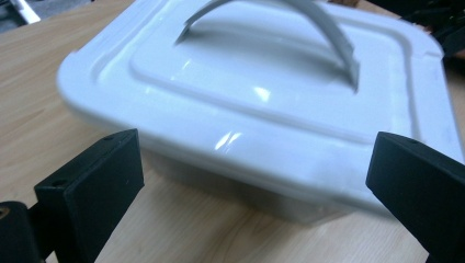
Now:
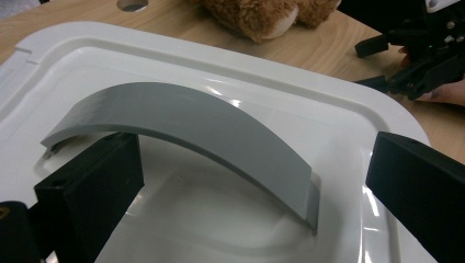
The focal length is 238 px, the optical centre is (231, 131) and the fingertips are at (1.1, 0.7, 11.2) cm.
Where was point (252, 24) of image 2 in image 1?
out of view
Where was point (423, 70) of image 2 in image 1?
[444, 36]
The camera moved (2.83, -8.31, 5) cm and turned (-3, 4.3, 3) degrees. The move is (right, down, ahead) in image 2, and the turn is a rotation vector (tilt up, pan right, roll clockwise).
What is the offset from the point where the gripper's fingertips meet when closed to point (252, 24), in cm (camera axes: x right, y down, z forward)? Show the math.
In image 1: out of view, so can't triangulate
Depth ≈ 26.0 cm
Right of the camera = (x - centre x) × depth / focal length = (252 - 231) × 26.0 / 238 = 2.3 cm
Down from the camera = (y - centre y) × depth / focal length = (24 - 131) × 26.0 / 238 = -11.7 cm
Offset = (right, down, depth) - fingertips = (2.3, -11.7, 26.0) - (1.1, 0.7, 11.2) = (1.2, -12.4, 14.8) cm
Would the fingertips close on that exact spot? no
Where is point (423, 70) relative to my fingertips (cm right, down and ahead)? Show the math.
In image 1: (444, 36)
Lens distortion: small
Corrected for the turn = (444, 36) rotated by (3, -4.3, -3) degrees = (413, 17)
Disparity in y = 17 - 70 = -53 px
Pixels from centre = 17 - 131 = -114 px
Depth = (focal length × move down - pixels from centre × move ahead) / disparity = (238 × (-8.31) - (-114) × 5) / (-53) = (-1977.78 - (-570)) / (-53) = -1407.78 / (-53) = 26.6 cm
Right of the camera ≈ 21.8 cm
Down from the camera ≈ -6.8 cm
Offset = (right, down, depth) - fingertips = (21.8, -6.8, 26.6) - (1.1, 0.7, 11.2) = (20.7, -7.5, 15.4) cm
Would the fingertips close on that exact spot? no
